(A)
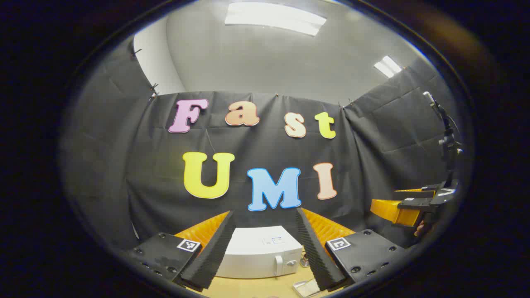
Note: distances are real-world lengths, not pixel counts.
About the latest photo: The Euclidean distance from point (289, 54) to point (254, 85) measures 1.020 m.
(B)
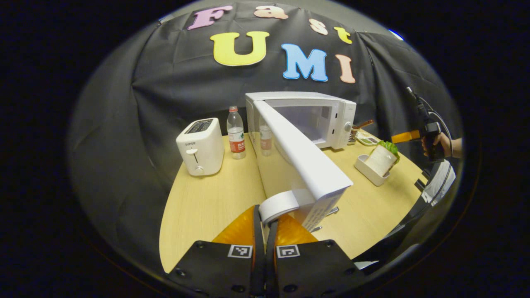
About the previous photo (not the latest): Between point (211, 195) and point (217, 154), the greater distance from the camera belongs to point (217, 154).
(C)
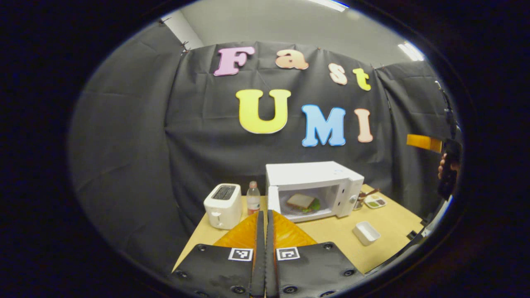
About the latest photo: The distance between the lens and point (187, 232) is 0.752 m.
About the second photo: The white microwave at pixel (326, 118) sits 0.522 m from the camera.
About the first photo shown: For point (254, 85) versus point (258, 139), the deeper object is point (254, 85).
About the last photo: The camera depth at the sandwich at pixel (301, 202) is 0.631 m.
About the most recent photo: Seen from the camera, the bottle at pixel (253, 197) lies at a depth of 0.568 m.
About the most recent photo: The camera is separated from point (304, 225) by 0.527 m.
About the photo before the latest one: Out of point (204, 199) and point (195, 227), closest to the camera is point (195, 227).
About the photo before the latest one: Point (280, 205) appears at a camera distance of 0.116 m.
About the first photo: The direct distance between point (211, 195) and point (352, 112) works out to 1.518 m.
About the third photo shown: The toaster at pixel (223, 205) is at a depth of 0.451 m.
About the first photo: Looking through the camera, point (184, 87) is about 2.118 m away.
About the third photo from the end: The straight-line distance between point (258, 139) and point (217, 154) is 0.319 m.
